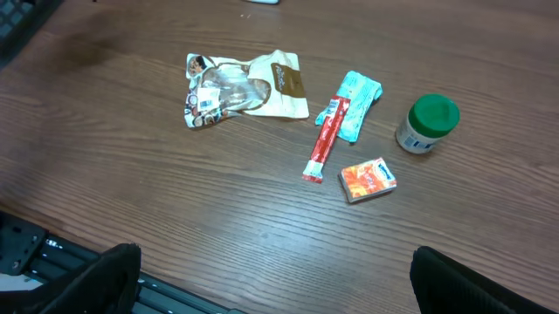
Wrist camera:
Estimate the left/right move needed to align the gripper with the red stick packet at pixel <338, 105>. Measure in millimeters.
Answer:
105 right
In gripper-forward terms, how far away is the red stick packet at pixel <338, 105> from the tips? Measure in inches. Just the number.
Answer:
16.4
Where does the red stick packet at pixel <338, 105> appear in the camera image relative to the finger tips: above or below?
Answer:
above
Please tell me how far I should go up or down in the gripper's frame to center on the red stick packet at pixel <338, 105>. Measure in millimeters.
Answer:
55 down
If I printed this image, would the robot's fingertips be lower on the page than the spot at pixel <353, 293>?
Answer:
no
